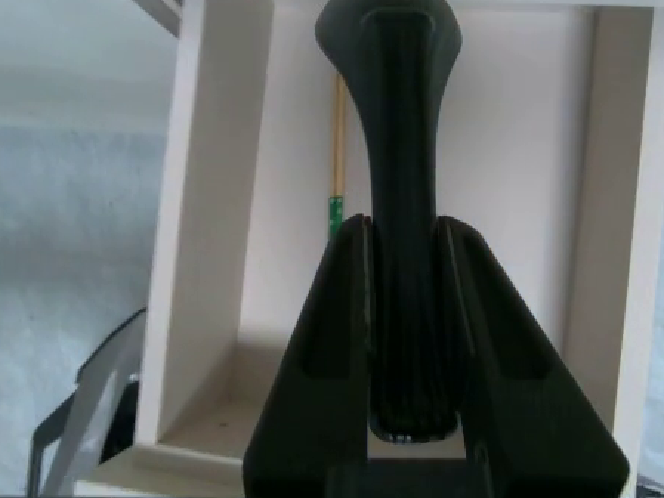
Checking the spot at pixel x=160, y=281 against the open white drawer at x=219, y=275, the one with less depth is the spot at pixel x=160, y=281.
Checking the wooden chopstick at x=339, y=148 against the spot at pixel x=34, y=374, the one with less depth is the wooden chopstick at x=339, y=148.
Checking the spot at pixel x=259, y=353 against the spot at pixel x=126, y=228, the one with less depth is the spot at pixel x=259, y=353.
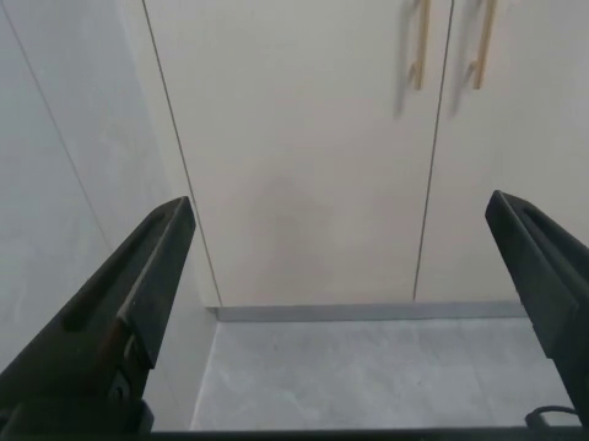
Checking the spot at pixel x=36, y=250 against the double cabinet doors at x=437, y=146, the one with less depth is the spot at pixel x=36, y=250.
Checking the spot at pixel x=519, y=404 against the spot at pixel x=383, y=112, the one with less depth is the spot at pixel x=383, y=112.
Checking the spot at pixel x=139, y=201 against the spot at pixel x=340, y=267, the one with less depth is the spot at pixel x=139, y=201.
